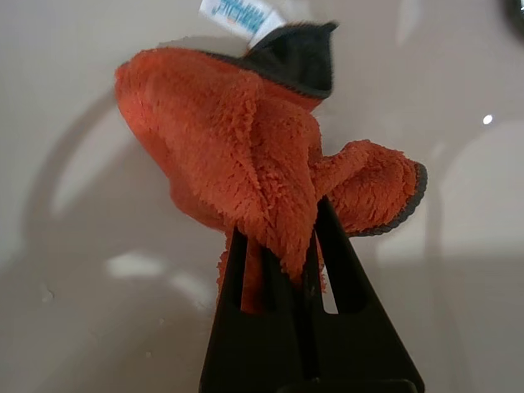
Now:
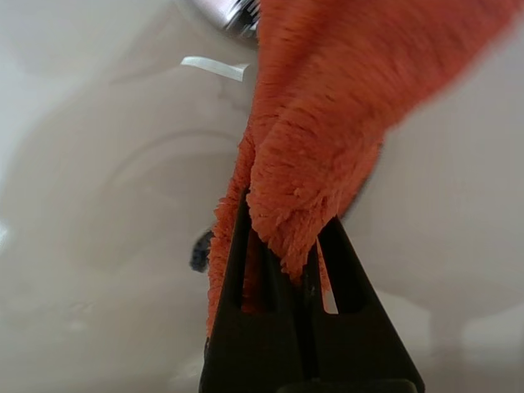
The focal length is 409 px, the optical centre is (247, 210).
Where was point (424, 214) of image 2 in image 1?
out of view
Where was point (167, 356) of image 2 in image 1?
[419, 248]
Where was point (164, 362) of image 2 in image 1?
[417, 252]
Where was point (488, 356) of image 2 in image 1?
out of view
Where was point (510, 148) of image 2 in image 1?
out of view
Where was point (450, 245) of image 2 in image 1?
out of view
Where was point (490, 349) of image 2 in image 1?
out of view
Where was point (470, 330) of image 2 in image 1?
out of view
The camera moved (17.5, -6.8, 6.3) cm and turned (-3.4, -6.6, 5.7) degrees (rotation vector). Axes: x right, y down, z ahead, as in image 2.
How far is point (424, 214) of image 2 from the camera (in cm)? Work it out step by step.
Match in image 1: out of view, so can't triangulate
Depth ~ 16.7 cm
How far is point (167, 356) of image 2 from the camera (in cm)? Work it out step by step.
Match in image 1: (419, 248)
Lens distortion: small
With the camera's turn undone = (419, 248) rotated by (3.4, 6.6, -5.7) degrees = (479, 205)
Parallax in x = 479 - 167 = 312 px
Pixels from centre = 479 - 247 = 232 px
Depth = (focal length * move right - pixels from centre * move ahead) / parallax = (409 * 17.5 - 232 * 6.3) / 312 = (7157.5 - 1461.6) / 312 = 5695.9 / 312 = 18.3 cm
